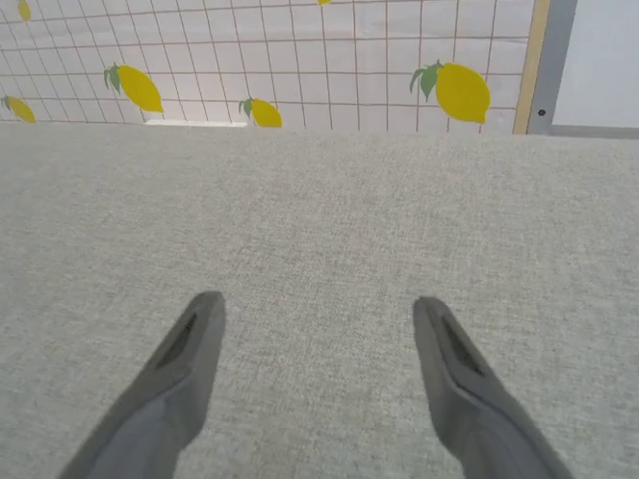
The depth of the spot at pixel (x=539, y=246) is 7.3 in.
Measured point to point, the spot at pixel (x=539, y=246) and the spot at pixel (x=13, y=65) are 41.9 in apart.
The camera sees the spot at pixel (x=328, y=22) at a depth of 27.4 in.
